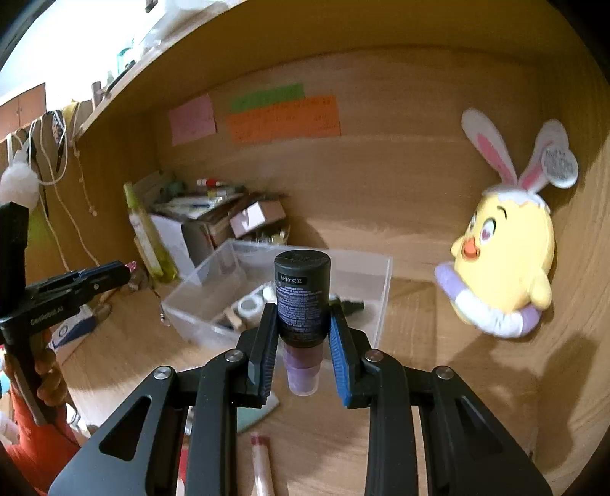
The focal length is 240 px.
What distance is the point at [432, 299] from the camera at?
approximately 0.301 m
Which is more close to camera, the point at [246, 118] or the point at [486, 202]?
the point at [486, 202]
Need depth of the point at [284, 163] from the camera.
approximately 0.380 m
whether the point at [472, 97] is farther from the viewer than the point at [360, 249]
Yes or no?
no
